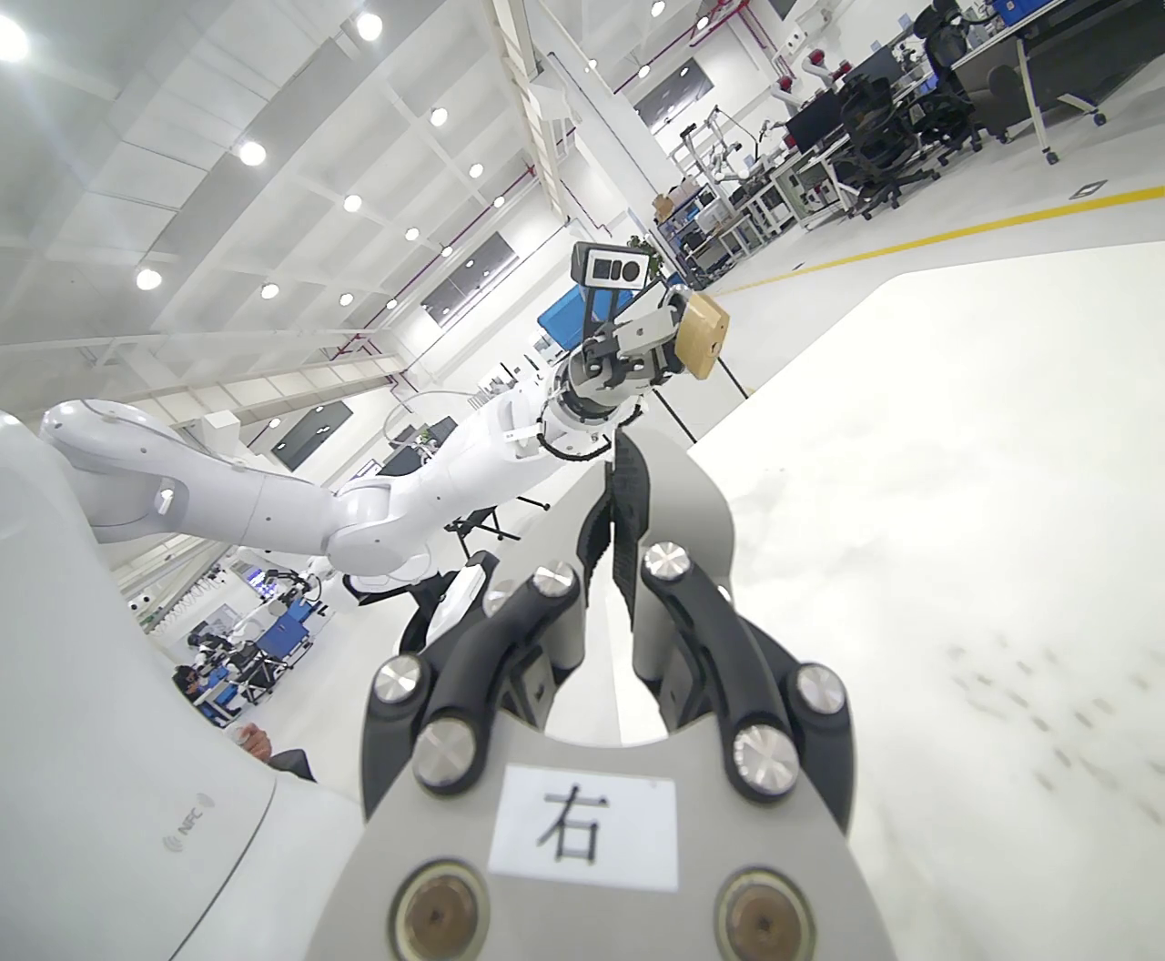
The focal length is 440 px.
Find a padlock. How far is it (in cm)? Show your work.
Pixel: (700, 333)
Endpoints: (688, 369), (713, 300)
Size in pixels = sqrt((713 - 688)^2 + (369 - 300)^2) = 73 px
True size ≈ 4.6 cm
Depth = focal length * true size / size in pixels = 440 * 4.6 / 73 = 27.7 cm
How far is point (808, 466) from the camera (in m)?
0.436
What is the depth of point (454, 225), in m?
5.671
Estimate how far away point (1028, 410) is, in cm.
29.5
